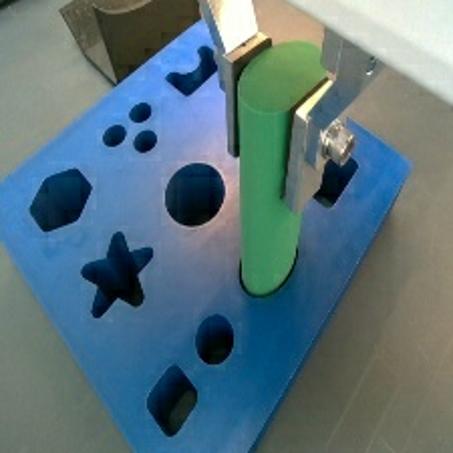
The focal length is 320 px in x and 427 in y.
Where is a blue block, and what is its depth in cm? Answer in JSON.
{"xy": [154, 307], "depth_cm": 19.4}
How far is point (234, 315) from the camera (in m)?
0.19
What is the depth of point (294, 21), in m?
0.40
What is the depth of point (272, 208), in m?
0.15
